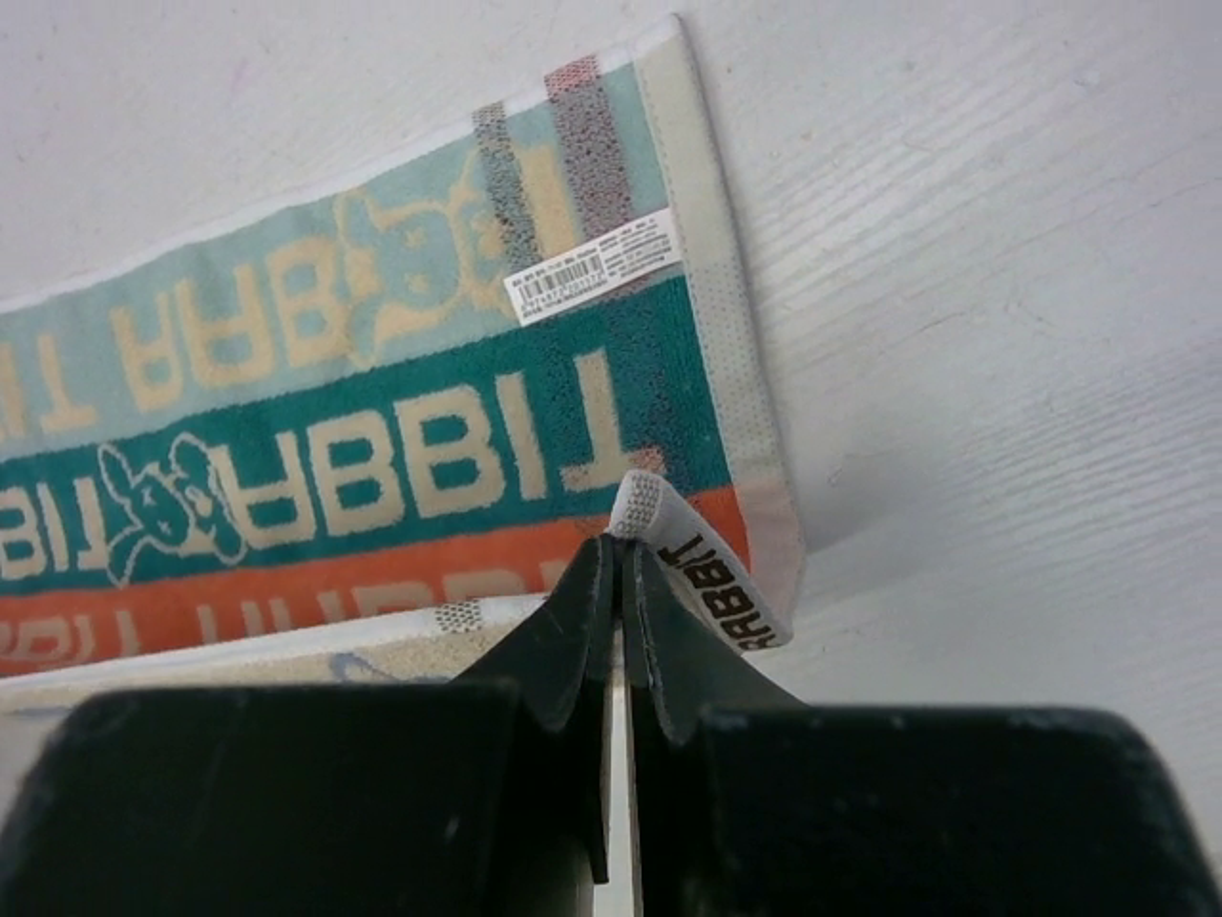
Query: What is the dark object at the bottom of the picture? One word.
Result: Gripper
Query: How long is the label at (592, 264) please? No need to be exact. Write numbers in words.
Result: five centimetres
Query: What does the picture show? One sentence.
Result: A black gripper pinches the edge of a colourful striped towel with rabbit designs and lettering, lying on a white surface.
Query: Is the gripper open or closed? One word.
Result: Closed
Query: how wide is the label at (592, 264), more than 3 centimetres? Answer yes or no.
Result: no
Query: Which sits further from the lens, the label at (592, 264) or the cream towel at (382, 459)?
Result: the cream towel
